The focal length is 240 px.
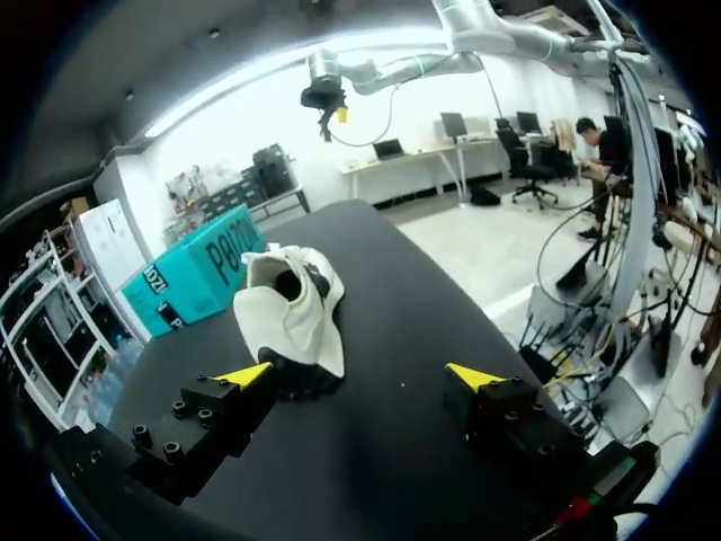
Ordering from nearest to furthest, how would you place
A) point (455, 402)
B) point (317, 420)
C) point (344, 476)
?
point (455, 402) → point (344, 476) → point (317, 420)

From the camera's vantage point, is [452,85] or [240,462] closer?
[240,462]

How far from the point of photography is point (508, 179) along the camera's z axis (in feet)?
10.662

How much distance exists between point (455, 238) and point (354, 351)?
2.055 metres

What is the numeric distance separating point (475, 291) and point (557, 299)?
28.11 inches

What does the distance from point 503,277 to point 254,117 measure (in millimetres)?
3347

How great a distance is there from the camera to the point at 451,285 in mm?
303

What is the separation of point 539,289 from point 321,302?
0.917 metres

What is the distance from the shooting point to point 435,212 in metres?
2.737

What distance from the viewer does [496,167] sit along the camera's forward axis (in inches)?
125.73

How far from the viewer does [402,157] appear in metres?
2.428

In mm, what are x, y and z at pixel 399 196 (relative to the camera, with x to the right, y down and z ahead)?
(551, -1158, 3277)

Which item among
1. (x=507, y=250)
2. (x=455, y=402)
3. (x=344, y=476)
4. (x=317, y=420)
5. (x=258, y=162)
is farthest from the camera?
(x=258, y=162)

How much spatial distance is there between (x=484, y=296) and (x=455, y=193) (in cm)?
241.4

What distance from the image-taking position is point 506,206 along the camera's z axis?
7.682 feet

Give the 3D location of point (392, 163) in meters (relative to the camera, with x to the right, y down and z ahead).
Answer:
(0.357, -1.282, 2.476)

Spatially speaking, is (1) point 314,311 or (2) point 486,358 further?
(1) point 314,311

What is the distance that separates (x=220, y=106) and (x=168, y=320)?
3404 mm

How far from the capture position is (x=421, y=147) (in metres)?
2.938

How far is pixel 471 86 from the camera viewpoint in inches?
99.52

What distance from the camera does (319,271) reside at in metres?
0.339

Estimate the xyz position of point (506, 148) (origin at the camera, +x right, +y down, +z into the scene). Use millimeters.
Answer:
(1766, -1565, 2189)

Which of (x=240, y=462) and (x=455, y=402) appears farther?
(x=240, y=462)
